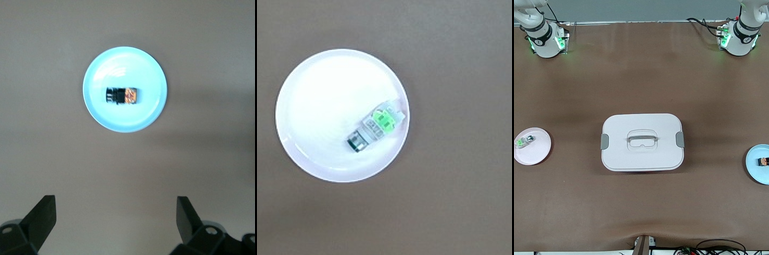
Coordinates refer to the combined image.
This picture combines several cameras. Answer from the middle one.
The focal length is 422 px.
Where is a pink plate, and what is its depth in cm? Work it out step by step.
Position in the image: (317, 109)
Edges: (295, 68), (390, 163)
Size in the image = √((390 − 295)² + (163 − 68)²) = 134 px
Actual size ≈ 18.6 cm
Depth = focal length × actual size ÷ size in the image = 422 × 18.6 ÷ 134 = 58.6 cm
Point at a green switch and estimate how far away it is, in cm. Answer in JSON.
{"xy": [376, 125], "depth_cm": 56.9}
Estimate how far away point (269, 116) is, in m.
0.599
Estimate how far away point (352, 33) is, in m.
0.578
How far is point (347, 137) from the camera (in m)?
0.592
